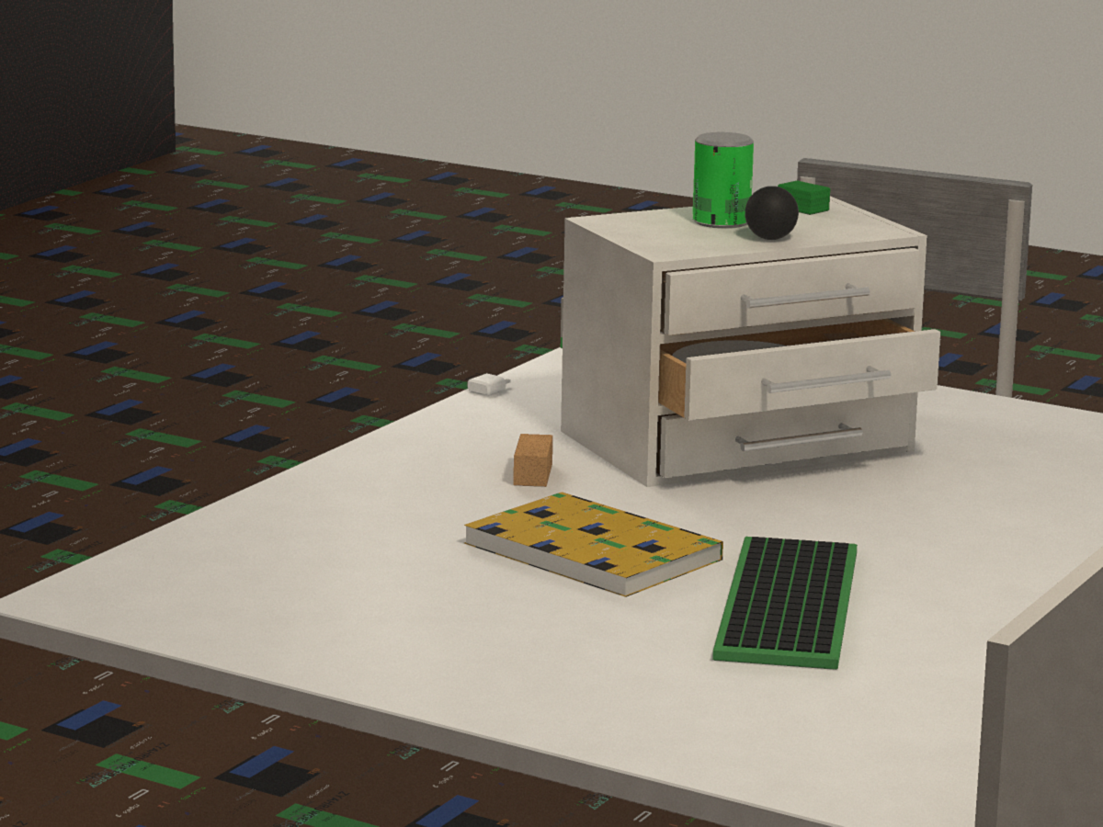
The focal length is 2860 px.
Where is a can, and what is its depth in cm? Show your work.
Position in the image: (722, 179)
Edges: (721, 227), (724, 132)
Span in the image = √((724 - 721)² + (227 - 132)²) = 95 px
Physical span ≈ 11.9 cm
Distance from the camera = focal length · physical span / span in the image = 2860 · 11.9 / 95 = 358.3 cm
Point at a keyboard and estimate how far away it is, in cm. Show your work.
Position in the image: (787, 603)
Edges: (728, 593), (846, 612)
Span in the image = √((846 - 728)² + (612 - 593)²) = 120 px
Physical span ≈ 13.3 cm
Distance from the camera = focal length · physical span / span in the image = 2860 · 13.3 / 120 = 317.0 cm
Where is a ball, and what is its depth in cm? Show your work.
Position in the image: (771, 212)
Edges: (752, 193), (789, 230)
Span in the image = √((789 - 752)² + (230 - 193)²) = 52 px
Physical span ≈ 6.5 cm
Distance from the camera = focal length · physical span / span in the image = 2860 · 6.5 / 52 = 357.5 cm
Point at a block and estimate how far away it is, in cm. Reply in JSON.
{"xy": [809, 197], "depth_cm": 368.0}
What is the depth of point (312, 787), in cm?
451.9
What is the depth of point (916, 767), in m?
2.72
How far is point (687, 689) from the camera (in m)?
2.90
